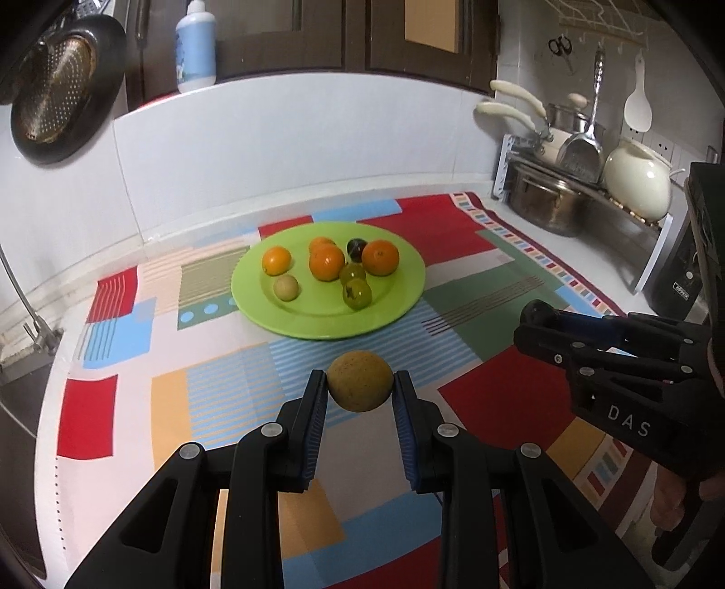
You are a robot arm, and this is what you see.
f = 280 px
For the tan round fruit located at (360, 380) versus the green plate located at (399, 312), the deeper object is the green plate.
The distance from the tan round fruit located at (360, 380) to the green plate located at (399, 312) is 154 millimeters.
From the lens, the white backsplash wall located at (294, 149) is about 358 millimeters away.
Pixel (159, 282) sits 314 millimeters from the camera.
